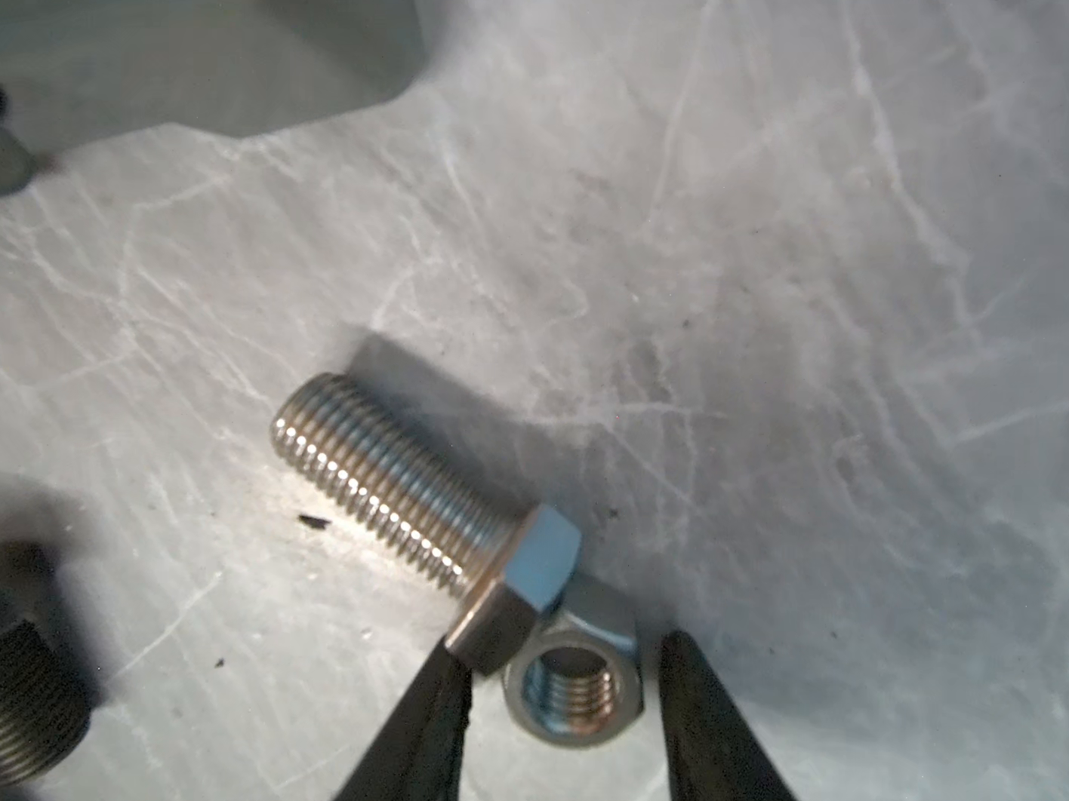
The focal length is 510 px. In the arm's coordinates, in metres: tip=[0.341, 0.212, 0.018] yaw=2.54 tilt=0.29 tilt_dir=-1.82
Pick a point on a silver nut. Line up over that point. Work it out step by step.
Silver nut: pixel (572, 677)
Going straight down, the gripper lands at: (557, 660)
Offset right in the image: about 0.003 m
Offset up in the image: about -0.004 m
Image right, in the arm's axes = (cos(yaw), sin(yaw)) = (cos(2.54), sin(2.54)) = (-0.824, 0.566)
Image up, in the arm's axes = (-sin(yaw), cos(yaw)) = (-0.566, -0.824)
Move = offset right * image right + offset up * image up = 0.003 * (-0.824, 0.566) + (-0.004) * (-0.566, -0.824) = (0.000, 0.005) m
Goal = tip + move = (0.341, 0.212) + (0.000, 0.005) = (0.341, 0.217) m
Distance to move = sqrt(0.000^2 + 0.005^2) = 0.005 m
Lined up before moving (within 0.02 m)? 0.005 < 0.02, so yes
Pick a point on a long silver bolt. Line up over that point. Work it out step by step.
Long silver bolt: pixel (501, 558)
Going straight down, the gripper lands at: (557, 660)
Offset right in the image: about -0.007 m
Offset up in the image: about 0.028 m
Image right, in the arm's axes = (cos(yaw), sin(yaw)) = (cos(2.54), sin(2.54)) = (-0.824, 0.566)
Image up, in the arm's axes = (-sin(yaw), cos(yaw)) = (-0.566, -0.824)
Move = offset right * image right + offset up * image up = -0.007 * (-0.824, 0.566) + 0.028 * (-0.566, -0.824) = (-0.010, -0.027) m
Goal = tip + move = (0.341, 0.212) + (-0.010, -0.027) = (0.331, 0.185) m
Distance to move = sqrt((-0.010)^2 + (-0.027)^2) = 0.029 m
Lined up before moving (within 0.02 m)? 0.029 >= 0.02, so no
